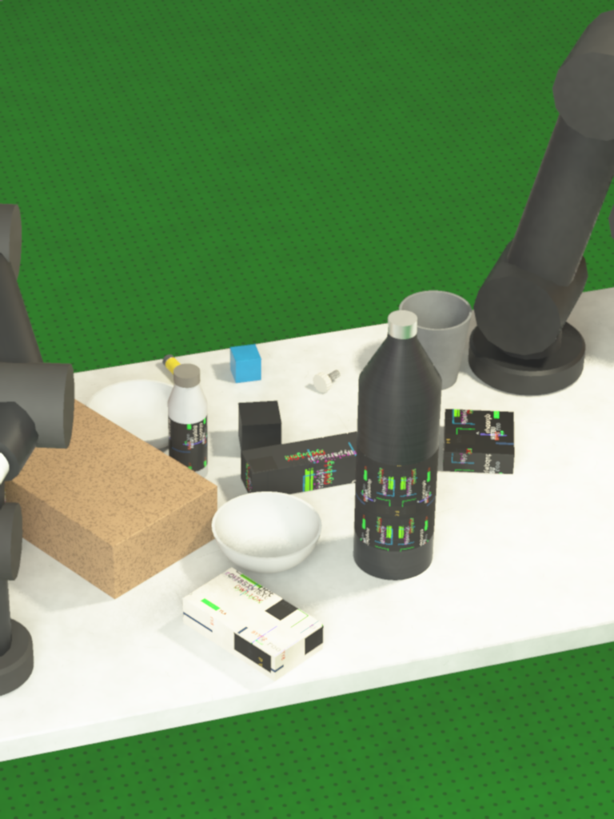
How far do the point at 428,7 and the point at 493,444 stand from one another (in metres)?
2.571

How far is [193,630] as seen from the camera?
2685 millimetres

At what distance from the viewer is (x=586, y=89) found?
110.26 inches

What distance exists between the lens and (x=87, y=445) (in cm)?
283.1

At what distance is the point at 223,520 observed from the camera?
278.9cm

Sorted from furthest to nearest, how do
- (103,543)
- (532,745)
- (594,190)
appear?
(532,745)
(594,190)
(103,543)

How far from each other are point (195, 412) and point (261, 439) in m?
0.115

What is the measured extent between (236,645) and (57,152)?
2.324 metres

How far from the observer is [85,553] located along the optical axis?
272.9 cm

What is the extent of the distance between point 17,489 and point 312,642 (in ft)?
1.250

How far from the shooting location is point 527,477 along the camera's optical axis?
2.914 m

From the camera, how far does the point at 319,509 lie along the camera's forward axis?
2.859 m

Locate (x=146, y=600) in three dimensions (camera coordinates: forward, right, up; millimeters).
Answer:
(2725, -172, -205)

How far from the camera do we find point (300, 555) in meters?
2.729

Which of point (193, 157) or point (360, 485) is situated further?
point (193, 157)

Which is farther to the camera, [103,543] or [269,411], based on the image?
[269,411]

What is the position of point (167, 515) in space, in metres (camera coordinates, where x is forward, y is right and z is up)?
(2.730, -0.150, -0.114)
